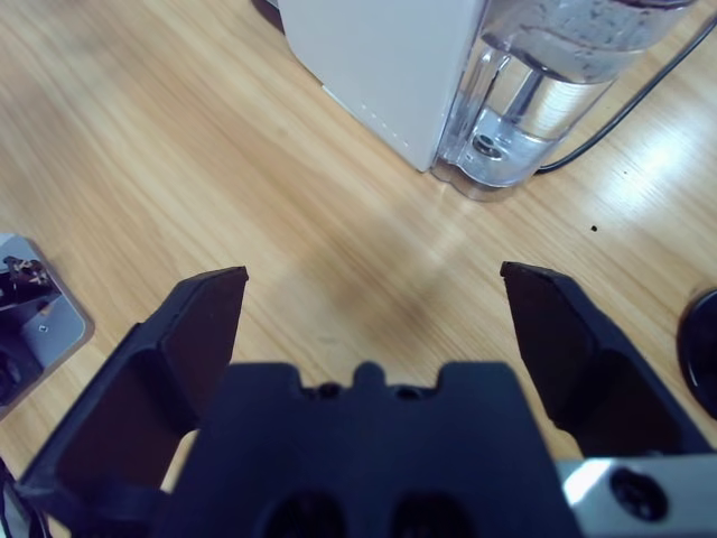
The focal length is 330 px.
**I want to know how far the point at <297, 110> is from the machine at <385, 56>.
a) 0.05 m
b) 0.11 m**
b

**I want to know how far the point at <584, 260> is from the point at <143, 215>.
a) 0.35 m
b) 0.50 m
c) 1.00 m
d) 0.71 m**
a

**I want to know how far the point at <83, 300> is from the point at <352, 315>.
a) 0.10 m
b) 0.20 m**
b

**I want to know how far the point at <506, 337> is from the point at <646, 38>.
a) 0.38 m
b) 0.27 m
c) 0.18 m
d) 0.13 m**
c

**Depth estimate for the machine at <385, 56>, please.
a) 0.50 m
b) 0.32 m
c) 0.14 m
d) 0.21 m**
d

